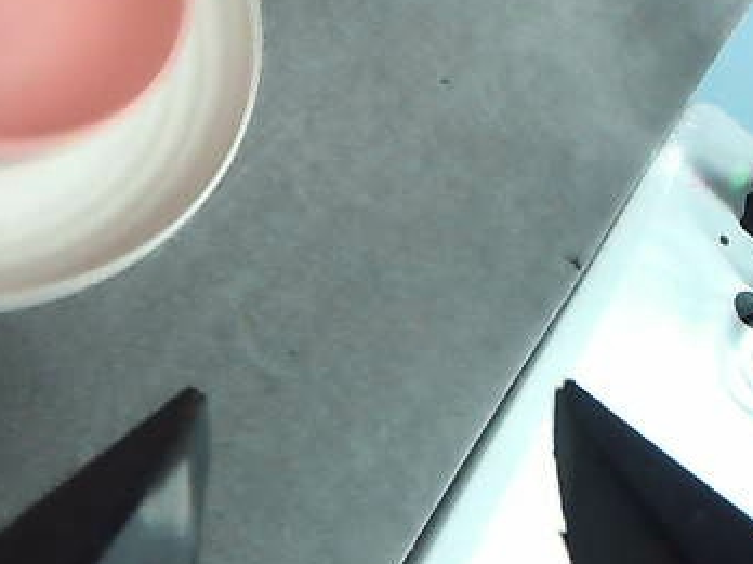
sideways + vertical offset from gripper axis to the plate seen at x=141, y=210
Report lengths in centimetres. The gripper should go 7.3 centimetres to the left and 4.0 centimetres down.
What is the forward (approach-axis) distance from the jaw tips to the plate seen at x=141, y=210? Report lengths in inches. 6.5 inches.
